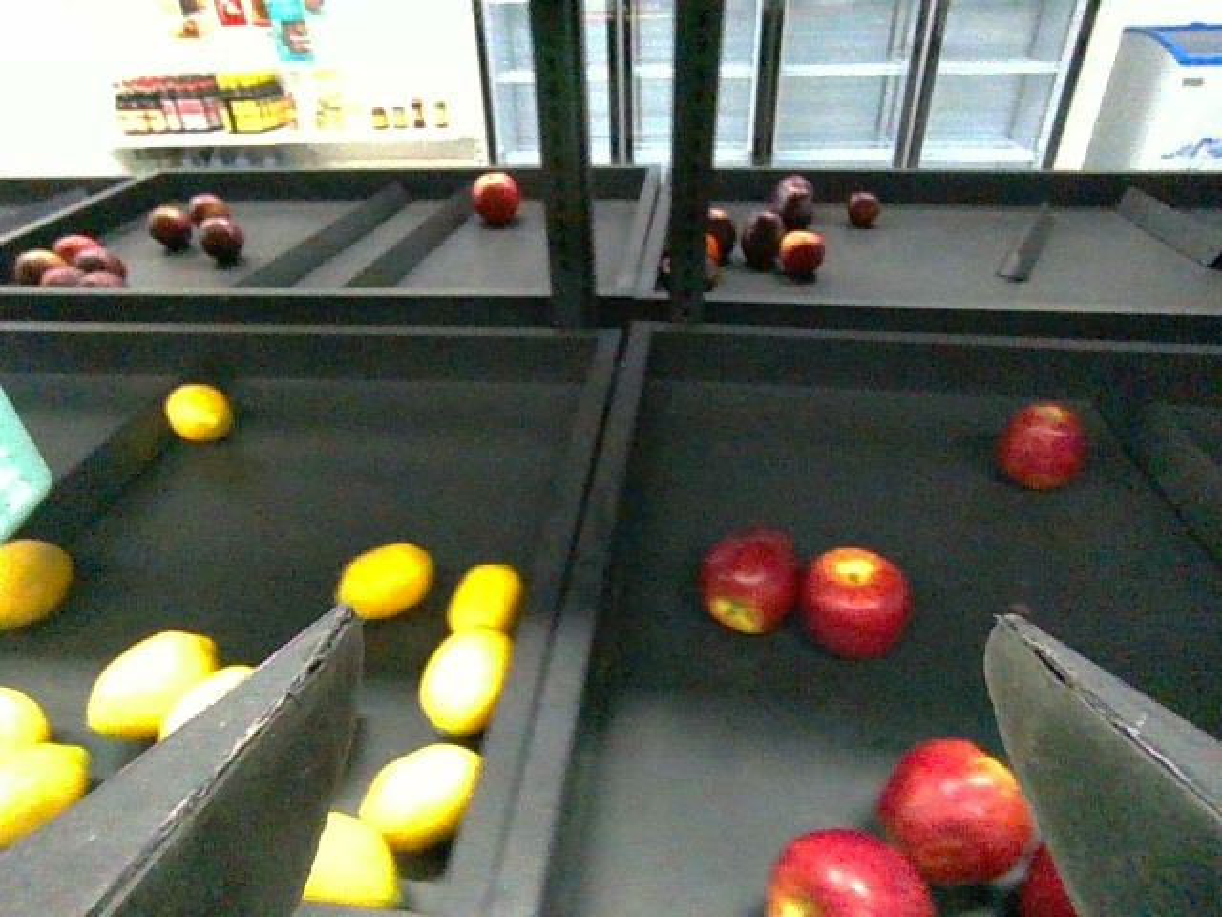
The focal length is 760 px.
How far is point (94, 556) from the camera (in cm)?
75.7
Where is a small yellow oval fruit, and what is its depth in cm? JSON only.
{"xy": [384, 581], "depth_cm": 64.5}
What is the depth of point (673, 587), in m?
0.676
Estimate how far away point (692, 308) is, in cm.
91.6
